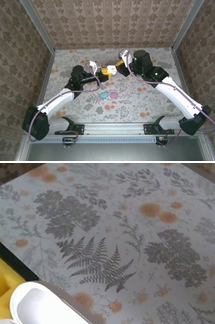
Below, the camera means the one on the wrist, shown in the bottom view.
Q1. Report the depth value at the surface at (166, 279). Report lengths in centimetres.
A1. approximately 50.3 cm

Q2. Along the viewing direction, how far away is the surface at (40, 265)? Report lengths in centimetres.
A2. approximately 54.3 cm

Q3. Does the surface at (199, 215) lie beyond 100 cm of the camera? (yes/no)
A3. no

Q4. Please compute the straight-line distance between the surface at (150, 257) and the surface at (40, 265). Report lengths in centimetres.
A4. approximately 19.1 cm

